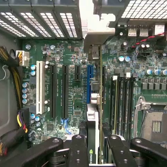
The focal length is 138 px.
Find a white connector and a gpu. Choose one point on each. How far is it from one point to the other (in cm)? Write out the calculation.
White connector: at (38, 87), depth ≈ 22.1 cm
Gpu: at (92, 118), depth ≈ 13.7 cm
Offset across the image ≈ 8.8 cm
Depth offset = 22.1 - 13.7 = 8.4 cm
Total distance = √(offset across the image² + depth offset²) = √(8.8² + 8.4²) = 12.2 cm
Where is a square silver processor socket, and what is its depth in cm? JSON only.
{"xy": [156, 125], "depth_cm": 23.3}
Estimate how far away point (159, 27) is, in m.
0.198
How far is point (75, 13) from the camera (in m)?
0.135
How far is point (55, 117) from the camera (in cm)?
23.6
